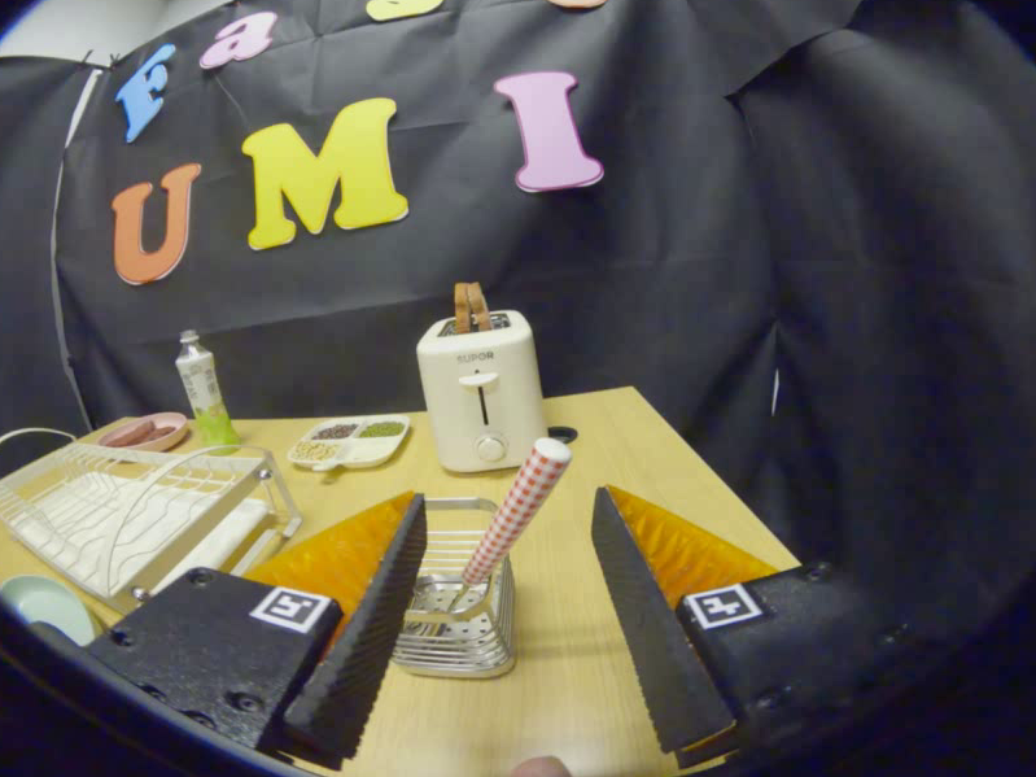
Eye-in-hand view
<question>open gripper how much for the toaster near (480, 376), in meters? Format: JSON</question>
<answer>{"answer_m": 0.120}</answer>
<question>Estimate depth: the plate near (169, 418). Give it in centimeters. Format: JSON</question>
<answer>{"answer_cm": 61.3}</answer>
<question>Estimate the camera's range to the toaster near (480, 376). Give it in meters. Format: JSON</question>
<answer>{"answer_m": 0.406}</answer>
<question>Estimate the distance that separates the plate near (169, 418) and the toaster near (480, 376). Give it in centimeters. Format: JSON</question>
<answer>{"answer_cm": 71.5}</answer>
